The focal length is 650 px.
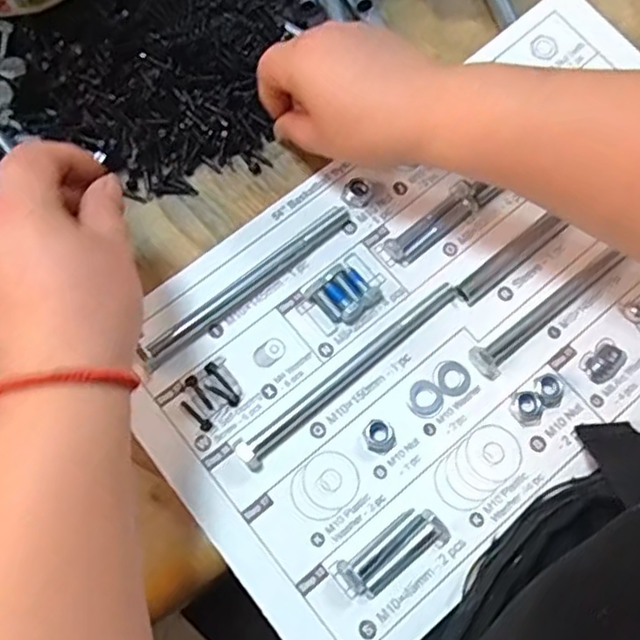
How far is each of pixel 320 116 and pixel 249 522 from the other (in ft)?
0.727

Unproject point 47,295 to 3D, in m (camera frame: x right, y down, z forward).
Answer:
(-0.108, -0.010, 0.256)

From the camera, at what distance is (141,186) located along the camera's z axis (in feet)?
1.348

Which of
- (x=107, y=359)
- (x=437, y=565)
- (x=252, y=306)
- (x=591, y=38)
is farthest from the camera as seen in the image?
(x=591, y=38)

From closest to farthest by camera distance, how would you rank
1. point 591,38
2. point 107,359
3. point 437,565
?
point 107,359
point 437,565
point 591,38

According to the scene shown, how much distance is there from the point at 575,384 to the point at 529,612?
0.556 feet

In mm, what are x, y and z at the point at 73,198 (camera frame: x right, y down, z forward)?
(-123, -61, 324)

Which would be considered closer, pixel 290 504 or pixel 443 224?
pixel 290 504

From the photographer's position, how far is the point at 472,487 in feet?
1.162

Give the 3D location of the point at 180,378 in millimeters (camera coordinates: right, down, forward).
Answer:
(-79, 33, 367)

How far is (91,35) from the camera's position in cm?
37.4

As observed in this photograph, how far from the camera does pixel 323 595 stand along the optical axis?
0.333m

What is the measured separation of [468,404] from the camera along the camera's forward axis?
367 mm

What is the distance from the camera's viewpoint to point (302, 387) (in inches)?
14.53

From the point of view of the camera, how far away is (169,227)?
403 millimetres

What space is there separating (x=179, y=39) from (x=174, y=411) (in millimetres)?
220

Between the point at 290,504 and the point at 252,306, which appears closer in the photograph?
the point at 290,504

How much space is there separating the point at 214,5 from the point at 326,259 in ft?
0.564

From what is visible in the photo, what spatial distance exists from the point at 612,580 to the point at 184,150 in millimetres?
326

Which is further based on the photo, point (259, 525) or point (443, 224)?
point (443, 224)

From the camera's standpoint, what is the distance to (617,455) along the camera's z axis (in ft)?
1.112

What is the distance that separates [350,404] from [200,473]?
9.0 centimetres

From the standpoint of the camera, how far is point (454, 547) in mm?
343
